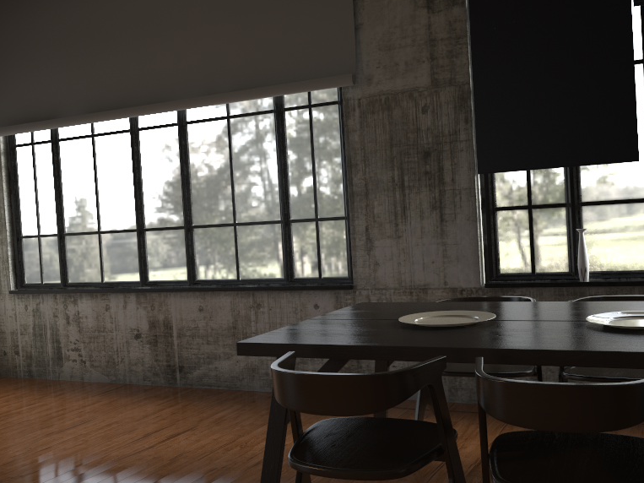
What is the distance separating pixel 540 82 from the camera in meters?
5.83

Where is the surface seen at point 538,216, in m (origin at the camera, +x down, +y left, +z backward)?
(-0.20, -1.73, -5.98)

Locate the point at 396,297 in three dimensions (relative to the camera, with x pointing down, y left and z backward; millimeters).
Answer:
(483, -640, -6446)

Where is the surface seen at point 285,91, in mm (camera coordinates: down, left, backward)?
(-1332, 323, -6645)

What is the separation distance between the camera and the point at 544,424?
2.62 m

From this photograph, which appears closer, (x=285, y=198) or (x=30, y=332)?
(x=285, y=198)

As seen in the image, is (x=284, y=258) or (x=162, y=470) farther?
(x=284, y=258)

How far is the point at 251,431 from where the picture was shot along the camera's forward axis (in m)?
5.79

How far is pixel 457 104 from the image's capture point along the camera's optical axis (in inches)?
241

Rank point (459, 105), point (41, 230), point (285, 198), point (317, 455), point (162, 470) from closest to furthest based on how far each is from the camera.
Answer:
point (317, 455) < point (162, 470) < point (459, 105) < point (285, 198) < point (41, 230)

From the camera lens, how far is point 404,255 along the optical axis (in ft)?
21.0

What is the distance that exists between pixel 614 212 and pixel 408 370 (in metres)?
3.42

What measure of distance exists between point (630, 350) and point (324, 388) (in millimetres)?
1248

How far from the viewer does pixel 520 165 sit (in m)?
5.94

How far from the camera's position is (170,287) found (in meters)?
7.54

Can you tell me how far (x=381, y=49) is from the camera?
20.9 ft

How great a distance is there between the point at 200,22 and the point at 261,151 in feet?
4.51

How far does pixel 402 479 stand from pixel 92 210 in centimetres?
491

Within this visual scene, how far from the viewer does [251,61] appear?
22.7 ft

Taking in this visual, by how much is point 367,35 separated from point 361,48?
4.8 inches

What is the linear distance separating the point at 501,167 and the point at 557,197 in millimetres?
492

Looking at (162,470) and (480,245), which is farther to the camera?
(480,245)

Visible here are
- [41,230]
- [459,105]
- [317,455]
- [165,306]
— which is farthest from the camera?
[41,230]
